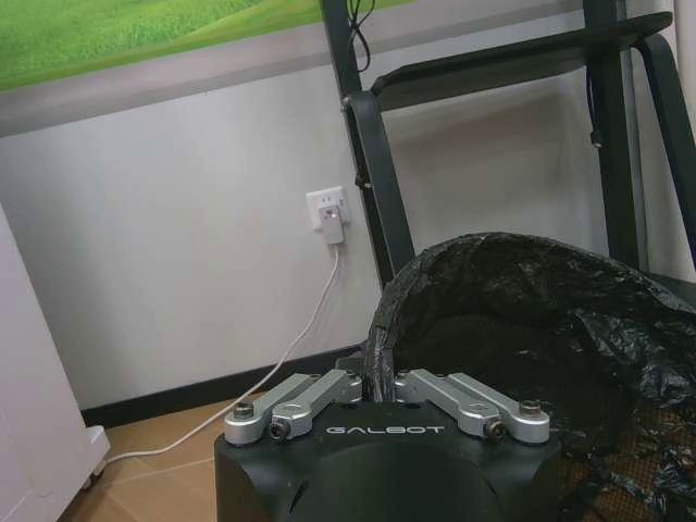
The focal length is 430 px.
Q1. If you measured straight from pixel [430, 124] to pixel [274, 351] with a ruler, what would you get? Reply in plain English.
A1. ~62.8 centimetres

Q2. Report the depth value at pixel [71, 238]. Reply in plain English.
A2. It's roughly 92.7 centimetres from the lens.

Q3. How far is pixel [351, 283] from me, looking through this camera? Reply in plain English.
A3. Depth: 99.5 centimetres.

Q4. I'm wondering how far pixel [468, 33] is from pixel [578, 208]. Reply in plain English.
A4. 47.1 centimetres or so.

